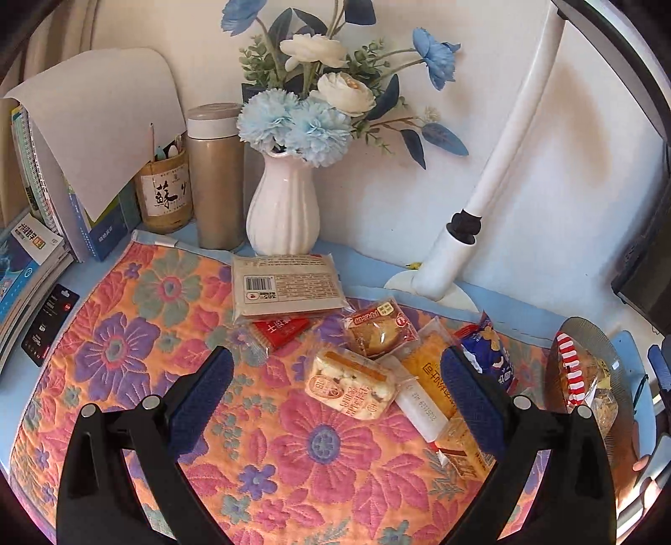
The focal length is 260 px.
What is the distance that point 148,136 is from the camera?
9.14 inches

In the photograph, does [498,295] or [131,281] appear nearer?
[131,281]

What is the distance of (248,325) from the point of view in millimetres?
252

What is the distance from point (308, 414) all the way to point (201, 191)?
0.267 meters

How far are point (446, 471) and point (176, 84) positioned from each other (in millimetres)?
588

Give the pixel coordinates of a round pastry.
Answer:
(380,333)

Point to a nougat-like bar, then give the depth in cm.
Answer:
(350, 388), 19.8 cm

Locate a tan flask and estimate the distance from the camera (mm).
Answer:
(216, 176), 255 mm

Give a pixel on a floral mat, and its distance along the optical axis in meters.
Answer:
(126, 336), 0.210 meters

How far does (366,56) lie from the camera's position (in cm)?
18.3

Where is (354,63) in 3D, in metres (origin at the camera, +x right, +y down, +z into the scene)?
(0.018, -0.206, 0.184)

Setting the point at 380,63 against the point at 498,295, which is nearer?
the point at 380,63

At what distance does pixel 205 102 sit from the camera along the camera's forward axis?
0.265 metres

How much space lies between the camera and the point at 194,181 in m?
0.258

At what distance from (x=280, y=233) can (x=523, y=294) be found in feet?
1.402

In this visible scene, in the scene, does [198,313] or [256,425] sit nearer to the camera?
[256,425]

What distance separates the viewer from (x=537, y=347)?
0.315 m

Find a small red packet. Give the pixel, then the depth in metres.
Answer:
(281, 329), 0.255 metres

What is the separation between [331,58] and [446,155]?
0.607 ft

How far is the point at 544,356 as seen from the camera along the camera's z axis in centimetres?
30.2

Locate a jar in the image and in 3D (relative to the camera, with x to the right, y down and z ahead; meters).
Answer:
(166, 191), at (-0.241, -0.124, 0.296)

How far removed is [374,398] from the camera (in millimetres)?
195

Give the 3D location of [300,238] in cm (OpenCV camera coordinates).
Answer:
(-4.1, -4.6, 29.4)
